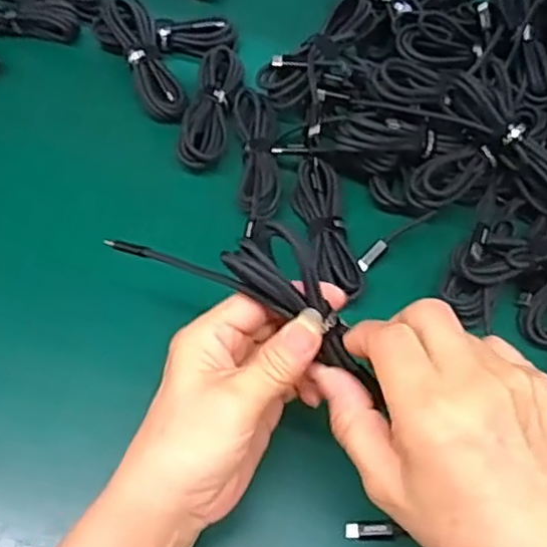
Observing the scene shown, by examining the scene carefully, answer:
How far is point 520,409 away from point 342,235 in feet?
0.72

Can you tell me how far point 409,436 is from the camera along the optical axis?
0.777ft

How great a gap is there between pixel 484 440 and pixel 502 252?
0.703 feet

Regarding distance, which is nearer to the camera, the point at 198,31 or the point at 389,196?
the point at 389,196

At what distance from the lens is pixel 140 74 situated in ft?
1.64

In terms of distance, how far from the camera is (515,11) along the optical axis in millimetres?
483

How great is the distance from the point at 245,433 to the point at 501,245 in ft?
0.74

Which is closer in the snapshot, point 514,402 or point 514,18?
point 514,402

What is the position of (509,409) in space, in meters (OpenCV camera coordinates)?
(0.086, 0.050, 0.239)

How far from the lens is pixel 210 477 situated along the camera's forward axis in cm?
28.3

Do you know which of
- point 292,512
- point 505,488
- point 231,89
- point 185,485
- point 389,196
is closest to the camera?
point 505,488

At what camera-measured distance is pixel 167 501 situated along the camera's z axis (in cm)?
28.1

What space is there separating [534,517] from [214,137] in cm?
34.0

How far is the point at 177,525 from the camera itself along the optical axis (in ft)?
0.95

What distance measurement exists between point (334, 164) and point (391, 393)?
0.25 m

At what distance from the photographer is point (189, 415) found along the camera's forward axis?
0.927 feet

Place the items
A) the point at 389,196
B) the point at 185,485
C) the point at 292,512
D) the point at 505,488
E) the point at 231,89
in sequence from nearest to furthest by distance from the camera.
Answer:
the point at 505,488
the point at 185,485
the point at 292,512
the point at 389,196
the point at 231,89

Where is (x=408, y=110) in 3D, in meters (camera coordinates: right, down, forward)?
(0.095, -0.113, 0.462)

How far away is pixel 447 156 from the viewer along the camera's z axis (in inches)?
17.67

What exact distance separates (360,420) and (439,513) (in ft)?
0.15

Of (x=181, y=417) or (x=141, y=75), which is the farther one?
(x=141, y=75)

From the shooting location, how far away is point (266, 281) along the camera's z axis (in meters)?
0.29

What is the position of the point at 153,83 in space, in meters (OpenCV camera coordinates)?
(-0.091, -0.143, 0.499)
